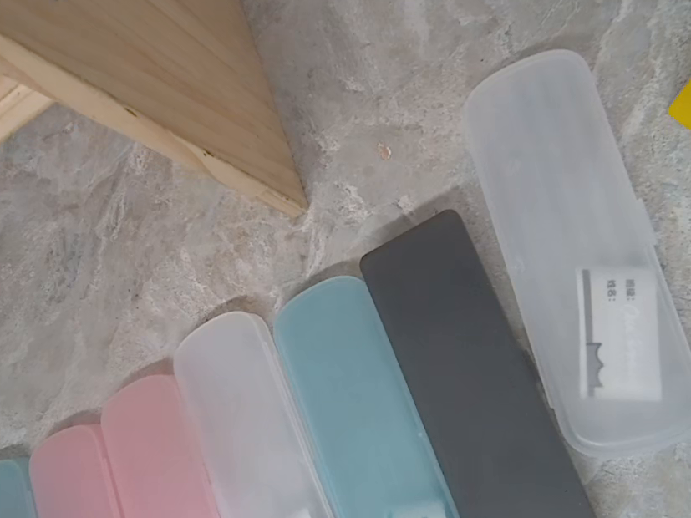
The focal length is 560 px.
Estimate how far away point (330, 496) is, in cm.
37.5
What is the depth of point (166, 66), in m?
0.28
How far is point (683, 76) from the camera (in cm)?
32.0
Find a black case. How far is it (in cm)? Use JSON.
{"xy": [511, 476], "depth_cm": 31.8}
